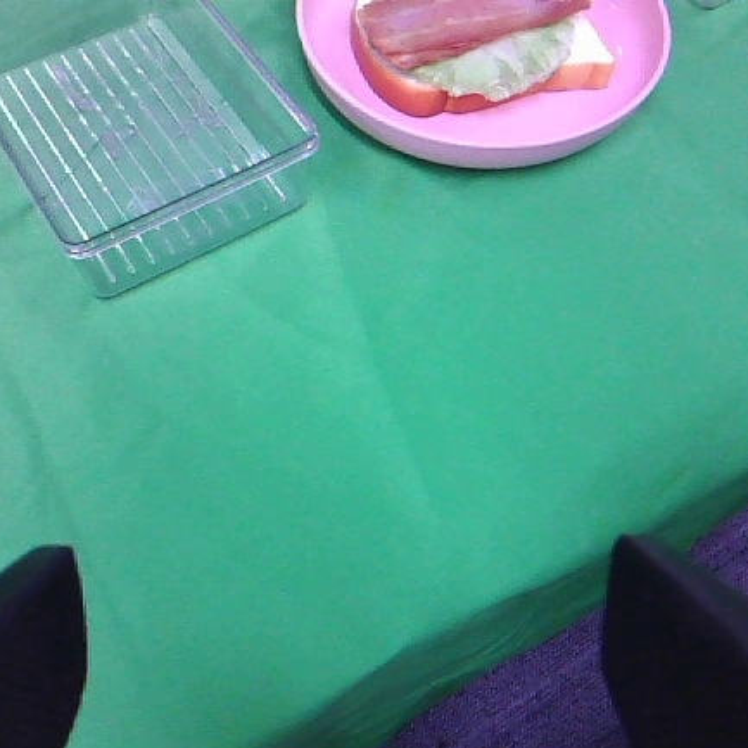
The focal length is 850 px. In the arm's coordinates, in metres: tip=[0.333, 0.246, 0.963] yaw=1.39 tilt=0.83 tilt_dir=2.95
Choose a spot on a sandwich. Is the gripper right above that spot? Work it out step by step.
Sandwich: pixel (432, 56)
Where the gripper would land: (317, 734)
Gap right in the picture ≈ 0.057 m
Gap up in the picture ≈ 0.340 m
Picture right, in the arm's axes = (cos(yaw), sin(yaw)) = (cos(1.39), sin(1.39)) = (0.180, 0.984)
Picture up, in the arm's axes = (-sin(yaw), cos(yaw)) = (-0.984, 0.180)
Move = gap right · picture right + gap up · picture up = 0.057 · (0.180, 0.984) + 0.340 · (-0.984, 0.180) = (-0.324, 0.117) m
Goal = tip + move = (0.333, 0.246) + (-0.324, 0.117) = (0.009, 0.363) m
Length of the move = √((-0.324)² + 0.117²) = 0.344 m
Lined up (within 0.02 m)? 0.344 ≥ 0.02, so no
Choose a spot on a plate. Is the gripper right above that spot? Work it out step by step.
Plate: pixel (539, 128)
Where the gripper would land: (317, 734)
Gap right in the picture ≈ 0.119 m
Gap up in the picture ≈ 0.312 m
Picture right, in the arm's axes = (cos(yaw), sin(yaw)) = (cos(1.39), sin(1.39)) = (0.180, 0.984)
Picture up, in the arm's axes = (-sin(yaw), cos(yaw)) = (-0.984, 0.180)
Move = gap right · picture right + gap up · picture up = 0.119 · (0.180, 0.984) + 0.312 · (-0.984, 0.180) = (-0.286, 0.173) m
Goal = tip + move = (0.333, 0.246) + (-0.286, 0.173) = (0.047, 0.419) m
Length of the move = √((-0.286)² + 0.173²) = 0.334 m
Lined up (within 0.02 m)? 0.334 ≥ 0.02, so no
